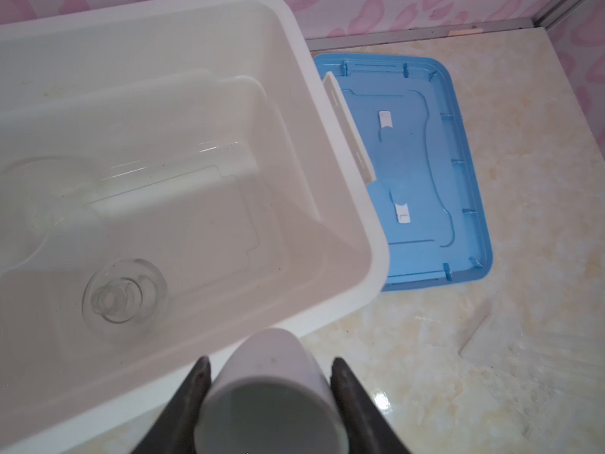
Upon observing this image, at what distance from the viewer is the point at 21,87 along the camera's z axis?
0.159m

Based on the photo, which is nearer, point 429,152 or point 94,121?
point 94,121

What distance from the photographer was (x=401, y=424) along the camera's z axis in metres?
0.338

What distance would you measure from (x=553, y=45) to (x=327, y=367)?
29.73 inches

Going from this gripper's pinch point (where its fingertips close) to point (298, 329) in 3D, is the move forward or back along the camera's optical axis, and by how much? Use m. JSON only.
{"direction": "forward", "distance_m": 0.061}

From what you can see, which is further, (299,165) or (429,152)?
(429,152)

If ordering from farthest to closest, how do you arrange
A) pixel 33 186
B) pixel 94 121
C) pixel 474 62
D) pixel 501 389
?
pixel 474 62
pixel 501 389
pixel 33 186
pixel 94 121

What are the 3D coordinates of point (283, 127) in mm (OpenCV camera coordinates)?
(-21, -89, 242)

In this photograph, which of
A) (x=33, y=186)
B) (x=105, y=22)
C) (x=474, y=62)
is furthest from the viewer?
(x=474, y=62)

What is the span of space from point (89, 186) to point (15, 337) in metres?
0.163

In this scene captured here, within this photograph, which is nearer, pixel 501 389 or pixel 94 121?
pixel 94 121

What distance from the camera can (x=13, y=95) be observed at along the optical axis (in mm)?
160

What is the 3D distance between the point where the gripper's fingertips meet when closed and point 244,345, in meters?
0.012

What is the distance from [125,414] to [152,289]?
0.598ft

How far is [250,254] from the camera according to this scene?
320 mm

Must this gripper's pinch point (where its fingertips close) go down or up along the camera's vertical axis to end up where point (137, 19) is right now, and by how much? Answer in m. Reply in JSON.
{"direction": "up", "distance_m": 0.185}

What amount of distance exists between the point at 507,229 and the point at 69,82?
0.569m

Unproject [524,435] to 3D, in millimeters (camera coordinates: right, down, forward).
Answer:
(290, 259, 382)

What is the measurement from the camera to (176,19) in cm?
17.1

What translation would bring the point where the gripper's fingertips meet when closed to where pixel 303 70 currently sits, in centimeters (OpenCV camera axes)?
(1.3, -15.9, 9.7)

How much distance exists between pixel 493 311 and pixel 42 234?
601 millimetres

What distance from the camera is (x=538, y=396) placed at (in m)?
0.398

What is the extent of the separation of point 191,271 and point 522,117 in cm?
59.7

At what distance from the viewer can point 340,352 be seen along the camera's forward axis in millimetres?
333

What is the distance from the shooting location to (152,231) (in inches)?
11.50

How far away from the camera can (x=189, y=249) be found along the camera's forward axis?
0.300m

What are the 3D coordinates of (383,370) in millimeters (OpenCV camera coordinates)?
(101, 172, 345)
